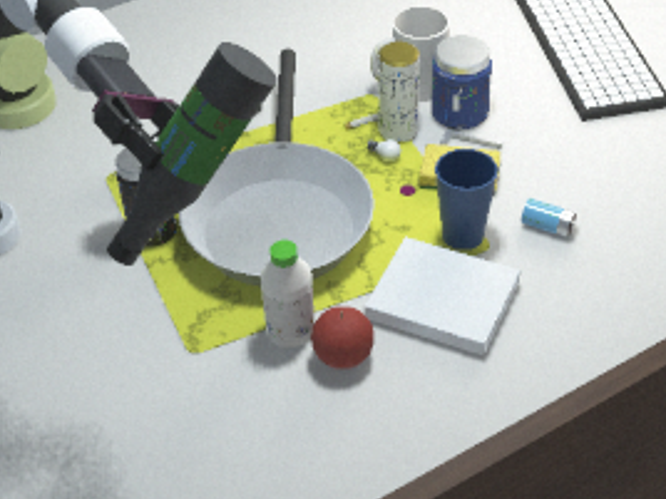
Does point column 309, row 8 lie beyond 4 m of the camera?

No.

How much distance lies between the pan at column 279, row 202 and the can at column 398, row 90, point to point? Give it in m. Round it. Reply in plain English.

The estimated distance from the can at column 398, row 90 to the pan at column 279, row 202 is 0.2 m.

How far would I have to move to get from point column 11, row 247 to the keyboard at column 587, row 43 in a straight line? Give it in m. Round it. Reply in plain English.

Taking depth into account, point column 11, row 247 and the keyboard at column 587, row 43 are 0.9 m apart.

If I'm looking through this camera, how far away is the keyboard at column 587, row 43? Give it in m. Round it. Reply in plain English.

The camera depth at the keyboard at column 587, row 43 is 1.8 m.

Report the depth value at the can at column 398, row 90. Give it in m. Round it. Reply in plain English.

Relative to the camera, the can at column 398, row 90 sits at a depth of 1.6 m.

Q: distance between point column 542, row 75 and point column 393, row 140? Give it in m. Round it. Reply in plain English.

Straight-line distance, point column 542, row 75 to point column 393, row 140: 0.3 m.

